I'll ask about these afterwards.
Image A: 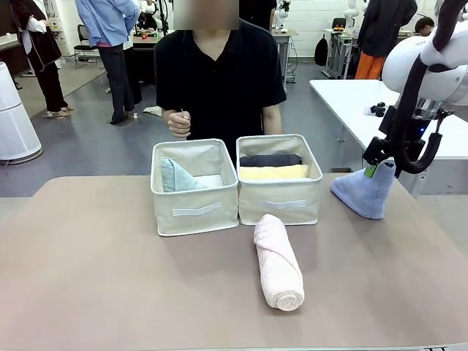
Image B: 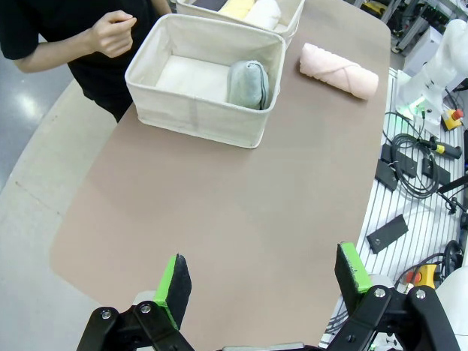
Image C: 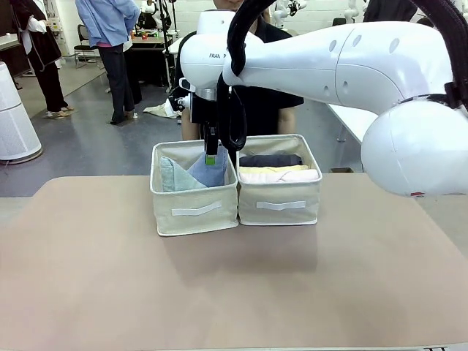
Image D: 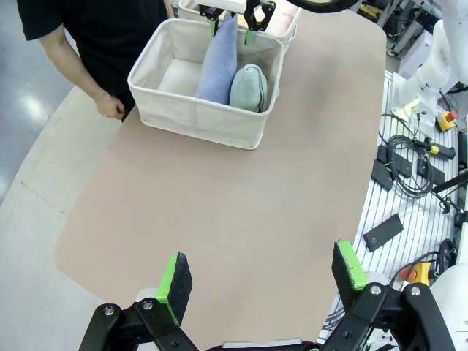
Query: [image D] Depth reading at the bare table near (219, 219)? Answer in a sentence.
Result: It's roughly 53.3 centimeters from the lens.
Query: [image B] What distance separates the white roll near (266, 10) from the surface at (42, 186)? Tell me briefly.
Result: Around 150.6 centimeters.
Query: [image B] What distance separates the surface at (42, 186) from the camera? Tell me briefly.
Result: 134.7 centimeters or so.
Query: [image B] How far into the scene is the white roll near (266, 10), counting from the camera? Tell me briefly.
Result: 67.3 centimeters from the camera.
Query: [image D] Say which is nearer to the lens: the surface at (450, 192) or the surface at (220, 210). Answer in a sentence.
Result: The closer one is the surface at (220, 210).
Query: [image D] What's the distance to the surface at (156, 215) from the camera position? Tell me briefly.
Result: Looks like 52.2 centimeters.
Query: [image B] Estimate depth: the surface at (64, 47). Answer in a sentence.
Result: That's 49.1 centimeters.
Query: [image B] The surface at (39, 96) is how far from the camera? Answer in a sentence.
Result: That's 154.1 centimeters.
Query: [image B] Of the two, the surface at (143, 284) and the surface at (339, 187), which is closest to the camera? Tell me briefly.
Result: Closer: the surface at (143, 284)
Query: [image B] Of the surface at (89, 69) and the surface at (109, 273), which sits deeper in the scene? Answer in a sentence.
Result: The surface at (89, 69) is farther.
